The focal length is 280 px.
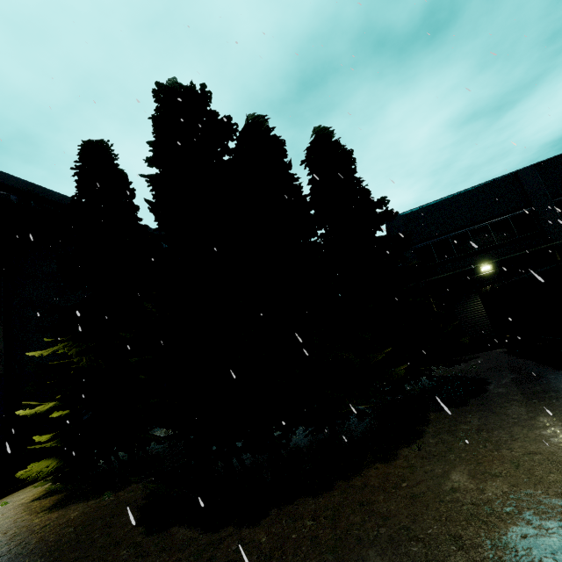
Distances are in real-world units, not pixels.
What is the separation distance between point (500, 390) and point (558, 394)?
169cm

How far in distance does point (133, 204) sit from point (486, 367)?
18981mm

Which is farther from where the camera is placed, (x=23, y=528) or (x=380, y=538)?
(x=23, y=528)

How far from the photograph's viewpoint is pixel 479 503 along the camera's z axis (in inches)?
179

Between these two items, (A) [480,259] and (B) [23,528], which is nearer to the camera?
(B) [23,528]

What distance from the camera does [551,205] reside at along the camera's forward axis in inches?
659

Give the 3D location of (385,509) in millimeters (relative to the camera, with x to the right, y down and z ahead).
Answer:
(1853, 4039, 4961)

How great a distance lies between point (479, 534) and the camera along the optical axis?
394cm

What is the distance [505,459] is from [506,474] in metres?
0.58

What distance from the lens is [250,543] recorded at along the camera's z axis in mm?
4965

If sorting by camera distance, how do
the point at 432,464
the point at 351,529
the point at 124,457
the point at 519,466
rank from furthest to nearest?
the point at 124,457
the point at 432,464
the point at 519,466
the point at 351,529

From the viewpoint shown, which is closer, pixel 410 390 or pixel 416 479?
pixel 416 479

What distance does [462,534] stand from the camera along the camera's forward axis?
402cm

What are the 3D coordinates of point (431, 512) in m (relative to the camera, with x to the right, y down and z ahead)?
(2.47, 3.80, 4.61)

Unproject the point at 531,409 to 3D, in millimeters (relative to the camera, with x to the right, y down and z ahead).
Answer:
(6681, 3428, 7488)

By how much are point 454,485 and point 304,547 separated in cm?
293

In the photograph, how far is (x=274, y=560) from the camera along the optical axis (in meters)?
4.43

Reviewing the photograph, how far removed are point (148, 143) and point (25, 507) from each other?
1466 cm

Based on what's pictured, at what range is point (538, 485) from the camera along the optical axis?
4609mm

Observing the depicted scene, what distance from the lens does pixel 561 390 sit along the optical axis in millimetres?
8266

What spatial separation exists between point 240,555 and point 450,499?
12.2ft

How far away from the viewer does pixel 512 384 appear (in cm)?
991

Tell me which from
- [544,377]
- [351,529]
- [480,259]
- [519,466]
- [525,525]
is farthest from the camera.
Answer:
[480,259]
